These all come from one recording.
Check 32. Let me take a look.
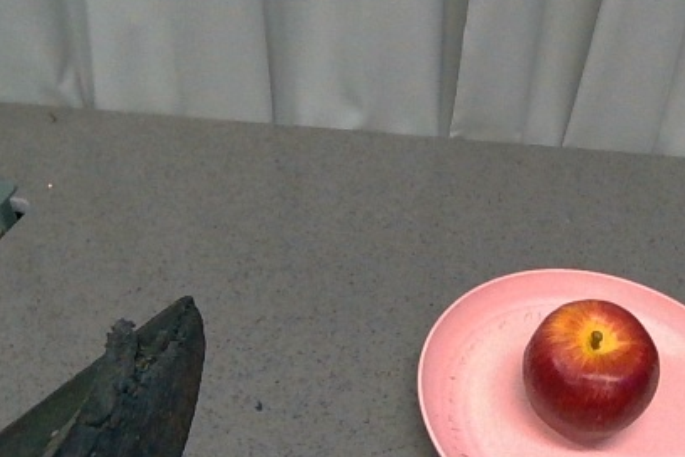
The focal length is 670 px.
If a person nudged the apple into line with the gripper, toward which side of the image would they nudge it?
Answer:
Left.
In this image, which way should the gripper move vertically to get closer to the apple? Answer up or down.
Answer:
Down.
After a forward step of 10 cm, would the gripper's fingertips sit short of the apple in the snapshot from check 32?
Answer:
Yes.
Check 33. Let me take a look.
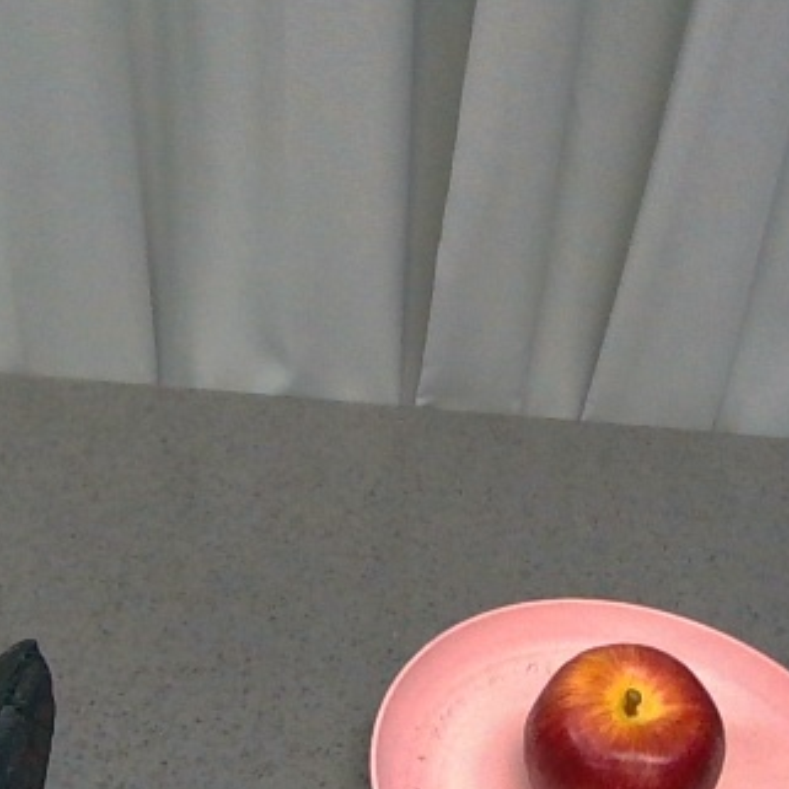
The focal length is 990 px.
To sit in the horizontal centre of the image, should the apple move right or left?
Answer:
Left.
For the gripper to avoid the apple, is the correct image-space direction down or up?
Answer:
Up.
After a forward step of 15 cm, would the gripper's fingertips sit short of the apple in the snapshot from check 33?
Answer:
Yes.
